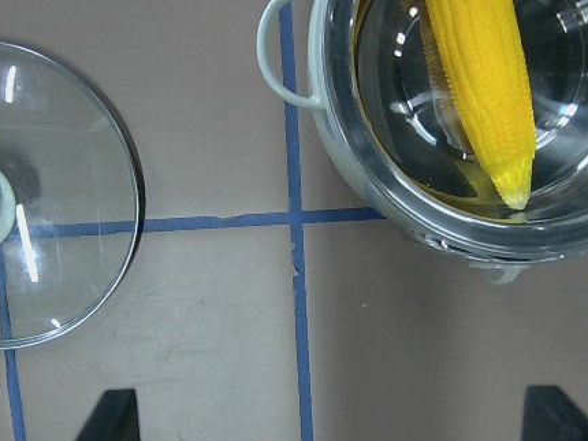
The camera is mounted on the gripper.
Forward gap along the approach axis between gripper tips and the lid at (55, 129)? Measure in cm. ~35 centimeters
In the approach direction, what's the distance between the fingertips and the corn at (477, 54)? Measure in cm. ~26 centimeters
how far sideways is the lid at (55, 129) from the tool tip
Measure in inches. left: 8 inches
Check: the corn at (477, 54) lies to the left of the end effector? nope
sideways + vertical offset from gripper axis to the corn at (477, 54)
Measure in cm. right: 10 centimeters, up: 11 centimeters
